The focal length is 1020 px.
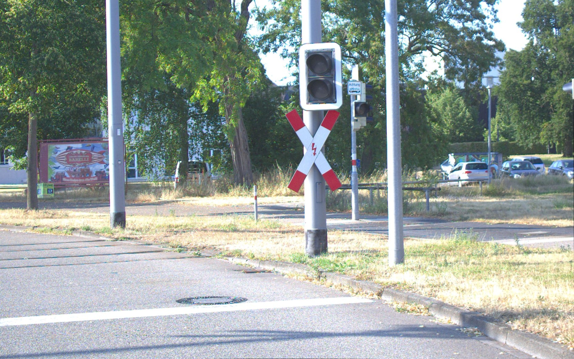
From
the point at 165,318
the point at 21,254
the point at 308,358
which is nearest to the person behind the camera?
the point at 308,358

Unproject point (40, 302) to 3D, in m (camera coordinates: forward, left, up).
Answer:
(11.39, 2.72, -1.40)

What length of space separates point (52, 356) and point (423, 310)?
382 centimetres

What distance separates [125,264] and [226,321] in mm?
6233

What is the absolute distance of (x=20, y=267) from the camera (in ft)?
51.3

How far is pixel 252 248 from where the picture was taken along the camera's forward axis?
18013 mm

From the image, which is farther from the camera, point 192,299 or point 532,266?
point 532,266

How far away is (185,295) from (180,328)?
96.5 inches

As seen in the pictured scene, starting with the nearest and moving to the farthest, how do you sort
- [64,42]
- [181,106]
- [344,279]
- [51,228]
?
1. [344,279]
2. [51,228]
3. [64,42]
4. [181,106]

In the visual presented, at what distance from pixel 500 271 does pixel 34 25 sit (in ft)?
54.9

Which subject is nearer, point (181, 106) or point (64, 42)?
point (64, 42)

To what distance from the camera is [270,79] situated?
41053 mm

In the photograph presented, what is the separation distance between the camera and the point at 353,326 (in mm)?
9459

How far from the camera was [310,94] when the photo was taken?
4235 cm

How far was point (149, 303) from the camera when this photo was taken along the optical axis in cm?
1137

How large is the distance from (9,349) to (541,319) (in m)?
4.48

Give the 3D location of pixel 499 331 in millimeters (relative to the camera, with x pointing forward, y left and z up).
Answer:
(8653, -1813, -1307)

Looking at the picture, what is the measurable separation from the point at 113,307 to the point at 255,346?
9.74ft

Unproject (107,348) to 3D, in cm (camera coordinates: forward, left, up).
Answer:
(857, 149, -143)

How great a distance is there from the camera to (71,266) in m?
15.8

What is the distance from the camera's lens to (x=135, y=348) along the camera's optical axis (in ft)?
27.6

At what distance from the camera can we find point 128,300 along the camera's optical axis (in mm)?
11482

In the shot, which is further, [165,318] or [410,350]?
[165,318]
